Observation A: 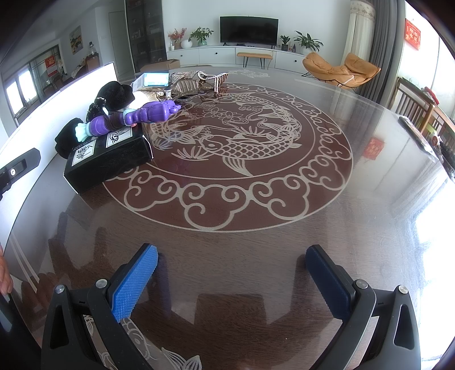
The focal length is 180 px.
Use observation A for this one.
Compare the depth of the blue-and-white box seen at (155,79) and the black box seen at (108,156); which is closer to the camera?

the black box

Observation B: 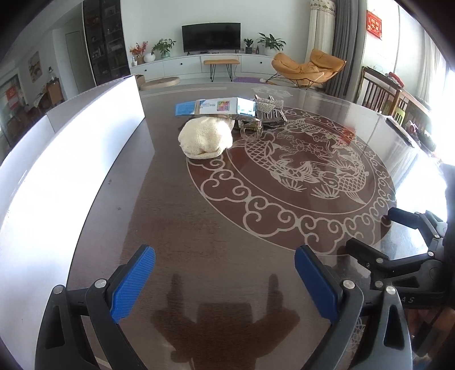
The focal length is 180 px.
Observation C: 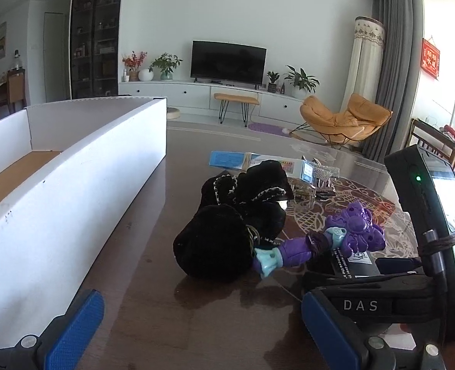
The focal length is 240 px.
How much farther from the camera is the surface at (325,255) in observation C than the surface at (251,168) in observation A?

2.9 centimetres

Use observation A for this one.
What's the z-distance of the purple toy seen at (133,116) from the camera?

13.1 centimetres

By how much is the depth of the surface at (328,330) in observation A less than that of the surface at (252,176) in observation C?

13.6 centimetres

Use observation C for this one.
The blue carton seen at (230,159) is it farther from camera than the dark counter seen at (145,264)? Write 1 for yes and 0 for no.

1

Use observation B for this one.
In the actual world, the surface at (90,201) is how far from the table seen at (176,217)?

12.4 centimetres

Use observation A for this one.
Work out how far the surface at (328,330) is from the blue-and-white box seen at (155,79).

32.2 centimetres

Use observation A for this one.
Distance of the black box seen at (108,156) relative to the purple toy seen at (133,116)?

4.5 centimetres

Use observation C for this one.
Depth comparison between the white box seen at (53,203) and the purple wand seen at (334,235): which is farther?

the purple wand

